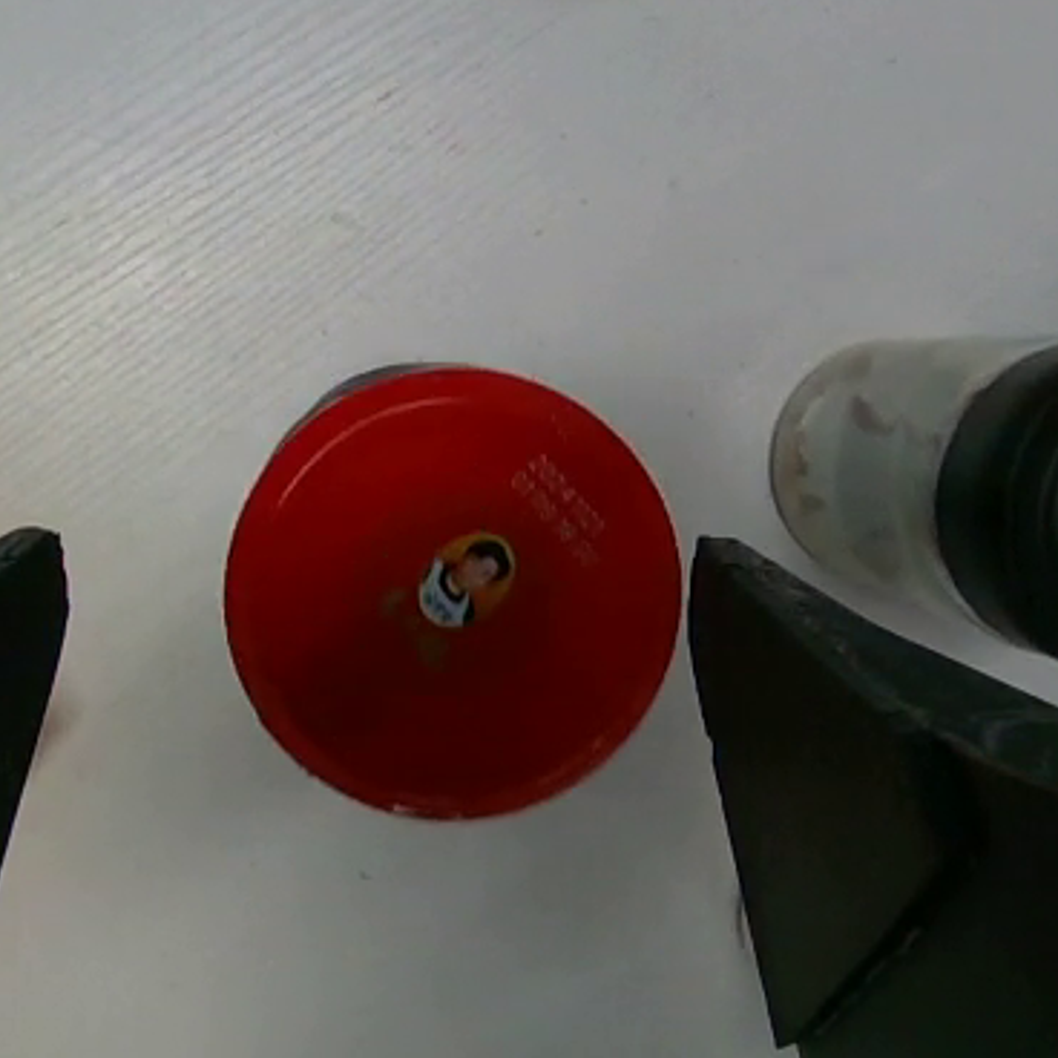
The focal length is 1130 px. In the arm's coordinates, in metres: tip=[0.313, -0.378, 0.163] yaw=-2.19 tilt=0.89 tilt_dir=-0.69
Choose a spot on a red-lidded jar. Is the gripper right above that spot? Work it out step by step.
Red-lidded jar: at (455, 576)
Going straight down, the gripper lands at: (368, 549)
Offset right in the picture ≈ 0.012 m
Offset up in the picture ≈ -0.004 m
Picture right, in the arm's axes = (cos(yaw), sin(yaw)) = (cos(-2.19), sin(-2.19)) = (-0.580, -0.814)
Picture up, in the arm's axes = (-sin(yaw), cos(yaw)) = (0.814, -0.580)
Move = offset right × picture right + offset up × picture up = 0.012 × (-0.580, -0.814) + (-0.004) × (0.814, -0.580) = (-0.010, -0.007) m
Goal = tip + move = (0.313, -0.378) + (-0.010, -0.007) = (0.303, -0.385) m
Distance to move = √((-0.010)² + (-0.007)²) = 0.012 m
Lined up (within 0.02 m)? 0.012 < 0.02, so yes
